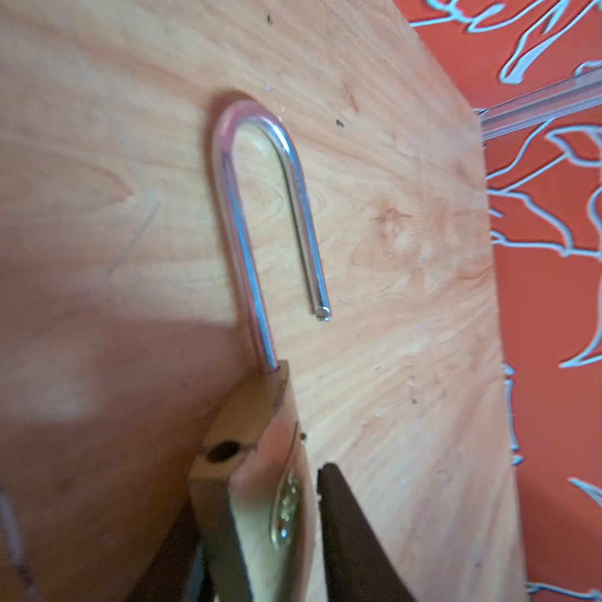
<question>Does the extended centerline of the gripper come within 30 millimeters of the silver shackle near [245, 111]?</question>
<answer>no</answer>
<question>Quick one: depth of the silver shackle near [245, 111]?</question>
<answer>120 millimeters</answer>
